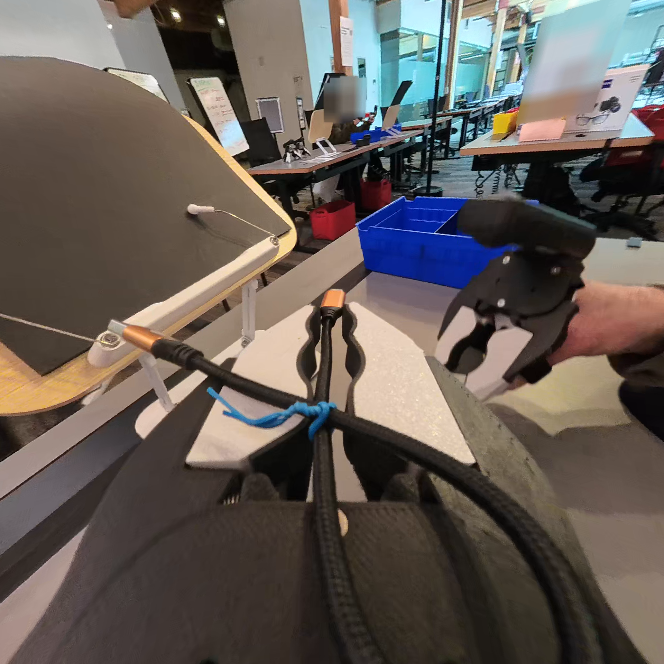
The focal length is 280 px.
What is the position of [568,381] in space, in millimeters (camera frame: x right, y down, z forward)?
(279, 58, 329)

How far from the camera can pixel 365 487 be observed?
0.26 meters

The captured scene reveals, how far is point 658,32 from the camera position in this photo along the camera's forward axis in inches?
154.82

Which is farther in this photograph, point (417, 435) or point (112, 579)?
point (417, 435)

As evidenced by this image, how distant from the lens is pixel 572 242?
0.20 metres

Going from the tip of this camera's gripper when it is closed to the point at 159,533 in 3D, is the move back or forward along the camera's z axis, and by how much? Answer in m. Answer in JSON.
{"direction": "back", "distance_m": 0.092}

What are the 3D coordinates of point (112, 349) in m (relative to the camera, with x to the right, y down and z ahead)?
(-0.155, 0.013, 0.197)

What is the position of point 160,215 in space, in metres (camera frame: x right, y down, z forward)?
(-0.170, -0.116, 0.277)

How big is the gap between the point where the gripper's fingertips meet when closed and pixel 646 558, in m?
0.29

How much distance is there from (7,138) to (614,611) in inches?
23.17

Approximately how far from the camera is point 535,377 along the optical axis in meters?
0.22

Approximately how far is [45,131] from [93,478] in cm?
35.6

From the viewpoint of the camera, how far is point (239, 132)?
4.924 ft

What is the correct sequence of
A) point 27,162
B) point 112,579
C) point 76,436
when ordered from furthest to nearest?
point 76,436
point 27,162
point 112,579

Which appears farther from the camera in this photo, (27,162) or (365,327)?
(27,162)

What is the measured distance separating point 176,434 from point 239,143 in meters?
1.83

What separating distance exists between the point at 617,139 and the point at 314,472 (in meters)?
1.88

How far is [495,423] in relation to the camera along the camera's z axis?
7.1cm

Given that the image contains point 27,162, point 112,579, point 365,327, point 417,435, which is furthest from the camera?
point 27,162

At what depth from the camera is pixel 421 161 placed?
4321 mm

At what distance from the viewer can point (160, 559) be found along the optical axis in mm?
45

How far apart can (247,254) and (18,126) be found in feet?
0.74

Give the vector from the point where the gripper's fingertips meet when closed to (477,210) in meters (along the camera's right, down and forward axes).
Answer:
(0.097, -0.071, 0.044)

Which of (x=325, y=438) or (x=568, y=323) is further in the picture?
(x=568, y=323)

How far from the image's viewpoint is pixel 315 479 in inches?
2.37

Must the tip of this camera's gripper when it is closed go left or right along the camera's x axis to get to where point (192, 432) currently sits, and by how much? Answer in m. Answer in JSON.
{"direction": "left", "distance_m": 0.035}

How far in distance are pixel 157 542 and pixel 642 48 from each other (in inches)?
290.13
